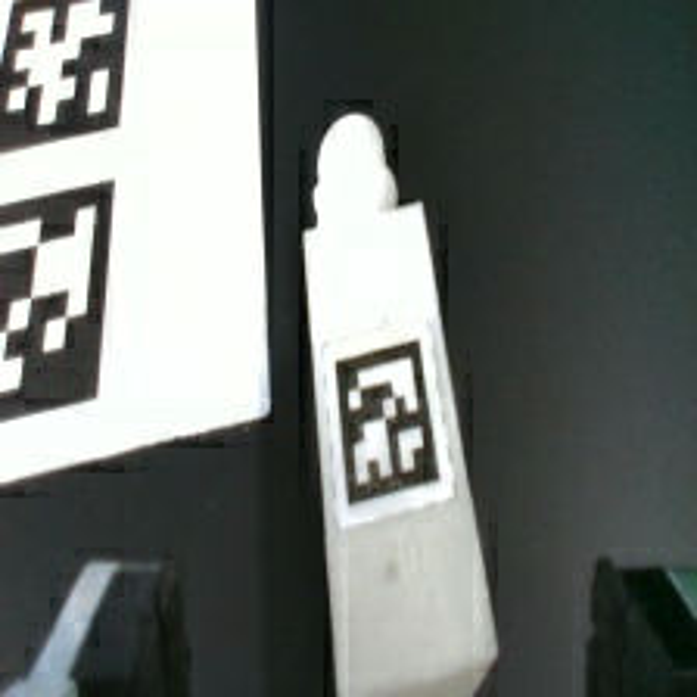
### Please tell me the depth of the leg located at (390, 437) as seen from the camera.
approximately 102 millimeters

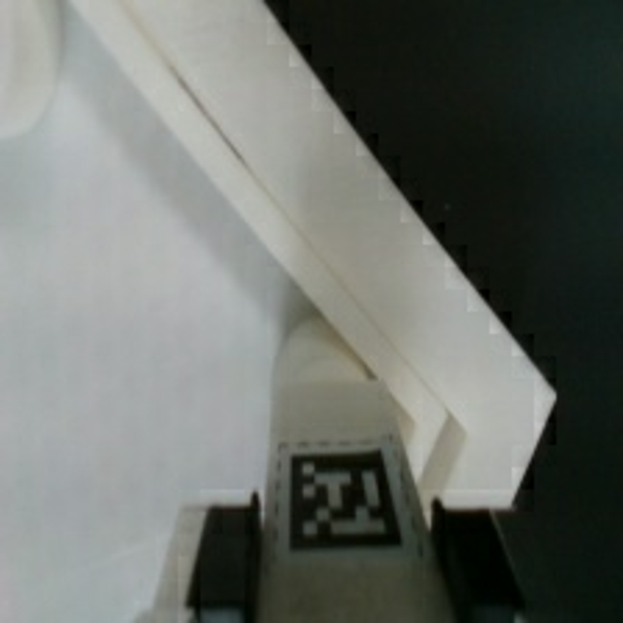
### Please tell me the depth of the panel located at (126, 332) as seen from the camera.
approximately 144 millimeters

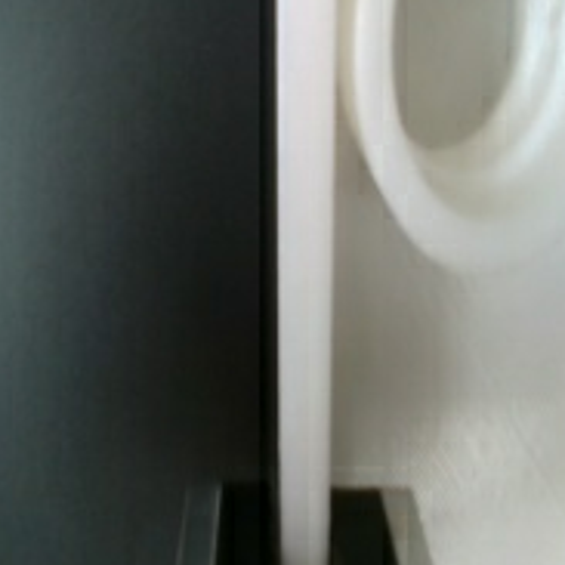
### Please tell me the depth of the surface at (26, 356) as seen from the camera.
approximately 114 millimeters

